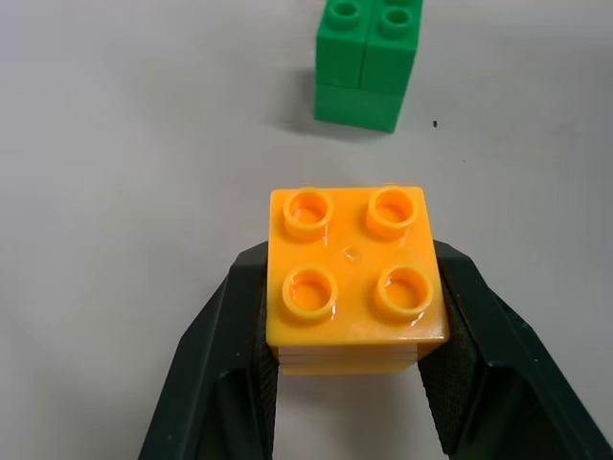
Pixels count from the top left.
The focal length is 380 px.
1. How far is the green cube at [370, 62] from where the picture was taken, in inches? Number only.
4.6
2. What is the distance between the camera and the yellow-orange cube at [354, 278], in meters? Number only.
0.073
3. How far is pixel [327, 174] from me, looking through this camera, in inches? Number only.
5.3
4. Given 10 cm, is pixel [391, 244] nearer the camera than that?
yes
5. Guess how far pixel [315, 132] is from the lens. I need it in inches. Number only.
5.6
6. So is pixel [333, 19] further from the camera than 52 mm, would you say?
yes
